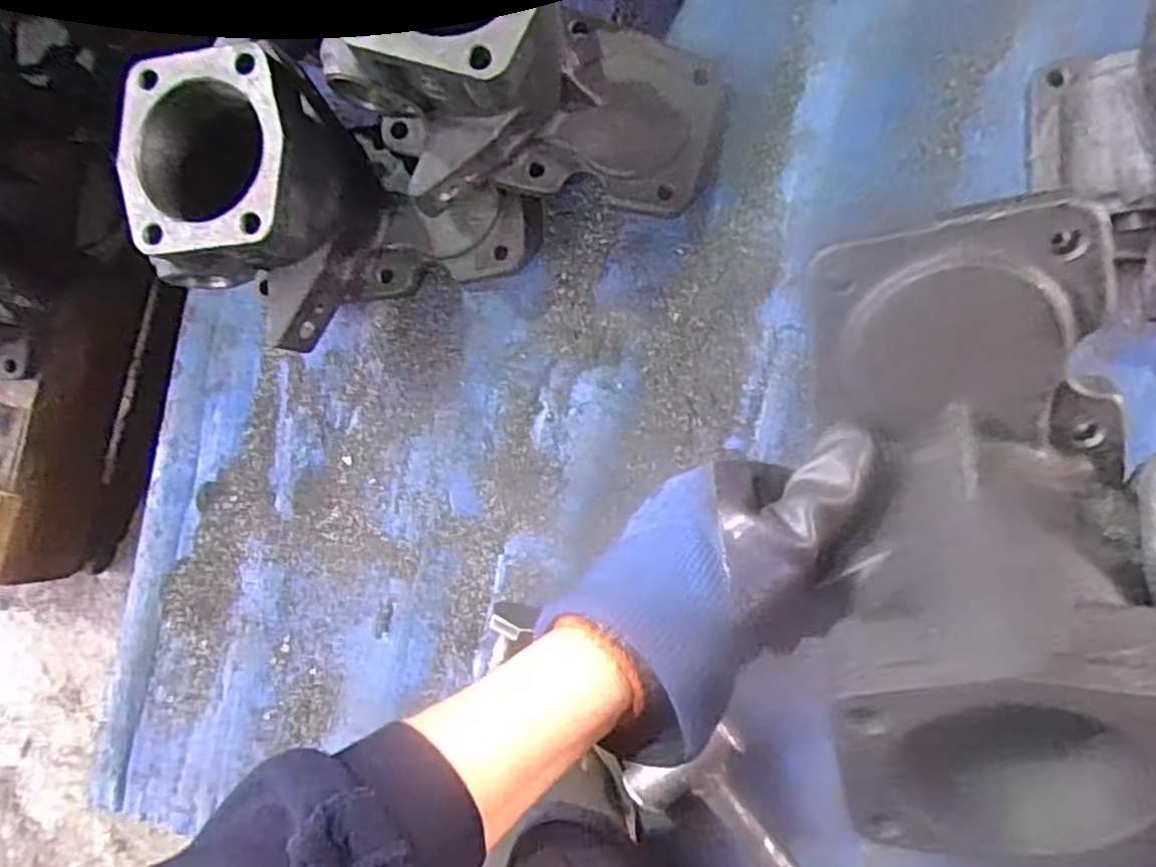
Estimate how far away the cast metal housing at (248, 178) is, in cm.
44.6
